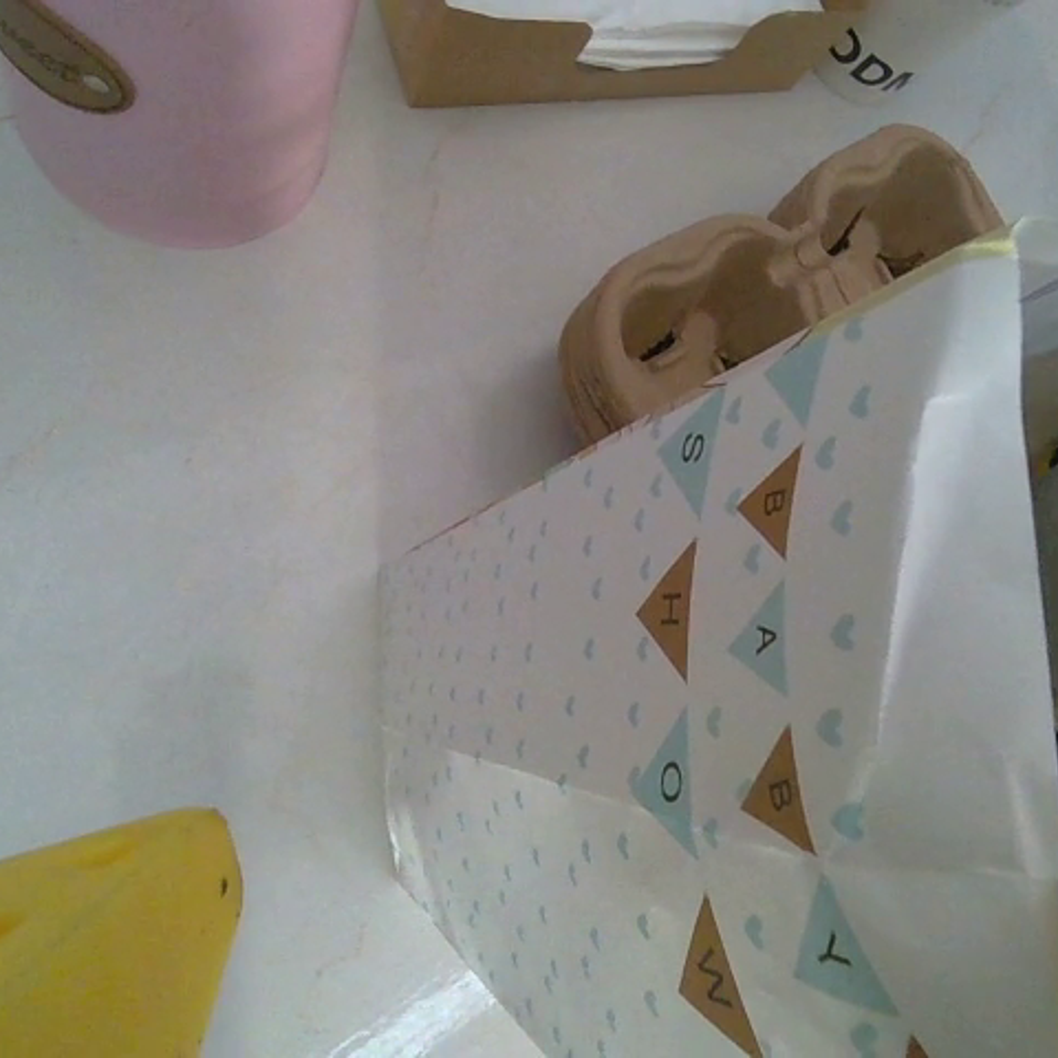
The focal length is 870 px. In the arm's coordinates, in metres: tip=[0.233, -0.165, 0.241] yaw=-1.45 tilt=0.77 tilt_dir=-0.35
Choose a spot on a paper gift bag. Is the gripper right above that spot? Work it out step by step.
Paper gift bag: at (719, 728)
Going straight down, the gripper lands at: (330, 768)
Gap right in the picture ≈ 0.010 m
Gap up in the picture ≈ 0.013 m
Picture right, in the arm's axes = (cos(yaw), sin(yaw)) = (cos(-1.45), sin(-1.45)) = (0.121, -0.993)
Picture up, in the arm's axes = (-sin(yaw), cos(yaw)) = (0.993, 0.121)
Move = gap right × picture right + gap up × picture up = 0.010 × (0.121, -0.993) + 0.013 × (0.993, 0.121) = (0.014, -0.008) m
Target = tip + move = (0.233, -0.165) + (0.014, -0.008) = (0.247, -0.173) m
Length of the move = √(0.014² + (-0.008)²) = 0.016 m
Lined up (within 0.02 m)? 0.016 < 0.02, so yes
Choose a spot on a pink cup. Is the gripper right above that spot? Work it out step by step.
Pink cup: at (206, 144)
Going straight down, the gripper lands at: (330, 768)
Gap right in the picture ≈ -0.054 m
Gap up in the picture ≈ 0.181 m
Picture right, in the arm's axes = (cos(yaw), sin(yaw)) = (cos(-1.45), sin(-1.45)) = (0.121, -0.993)
Picture up, in the arm's axes = (-sin(yaw), cos(yaw)) = (0.993, 0.121)
Move = gap right × picture right + gap up × picture up = -0.054 × (0.121, -0.993) + 0.181 × (0.993, 0.121) = (0.173, 0.076) m
Target = tip + move = (0.233, -0.165) + (0.173, 0.076) = (0.406, -0.089) m
Length of the move = √(0.173² + 0.076²) = 0.189 m
Lined up (within 0.02 m)? 0.189 ≥ 0.02, so no
